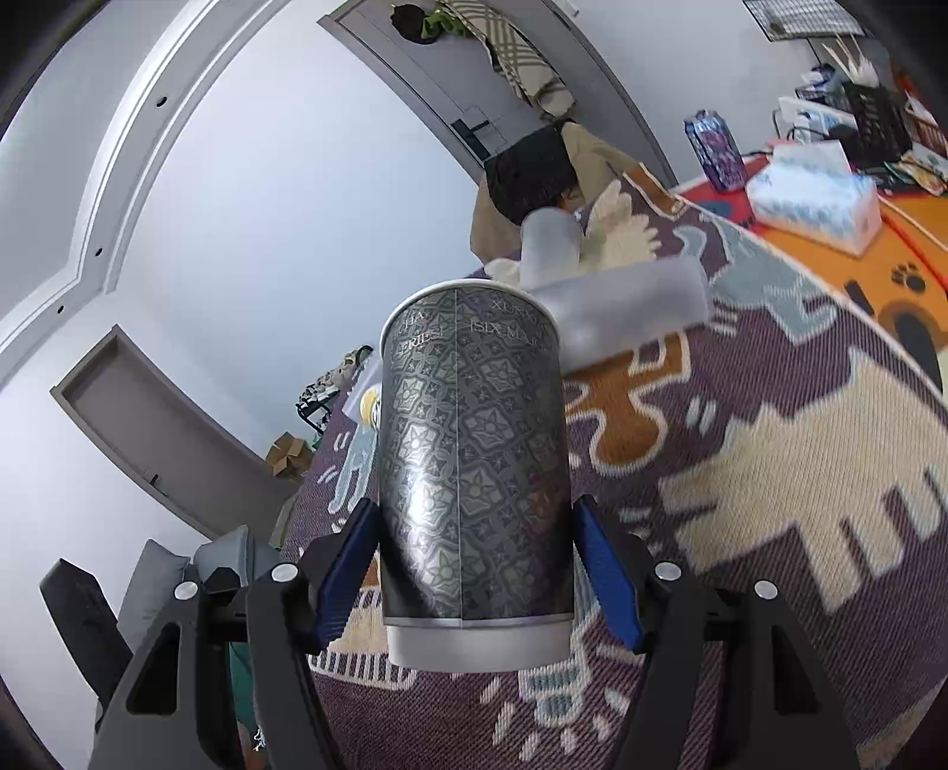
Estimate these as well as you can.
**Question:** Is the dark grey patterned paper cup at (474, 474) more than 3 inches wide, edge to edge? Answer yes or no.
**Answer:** no

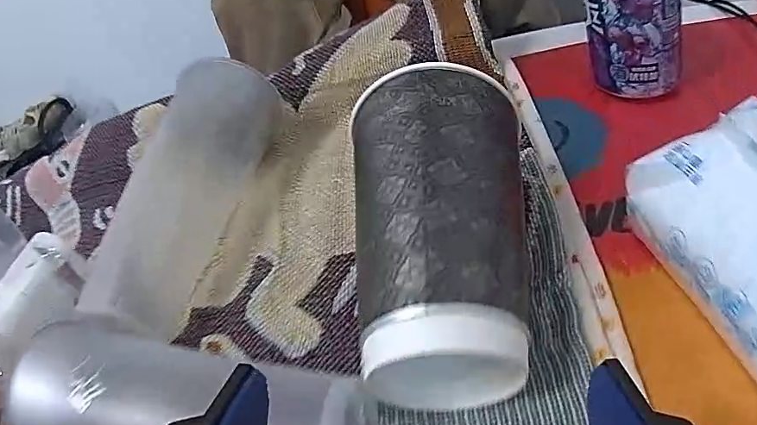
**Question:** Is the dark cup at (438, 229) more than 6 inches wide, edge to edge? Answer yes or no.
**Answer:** no

